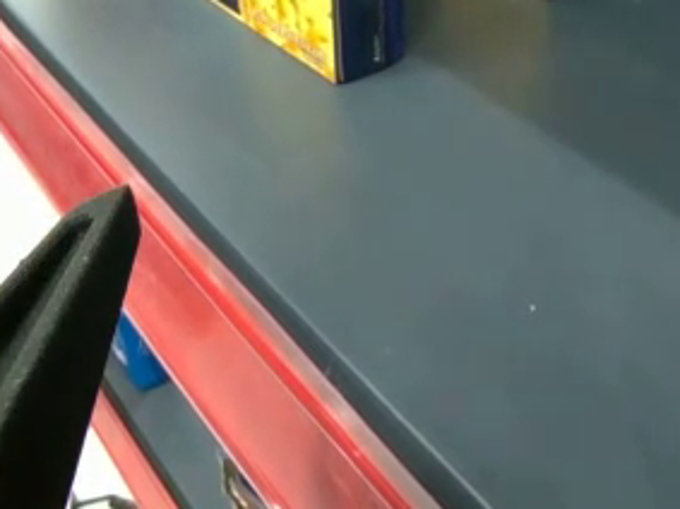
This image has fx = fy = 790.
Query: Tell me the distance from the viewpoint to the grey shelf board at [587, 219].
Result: I'd say 23.9 cm.
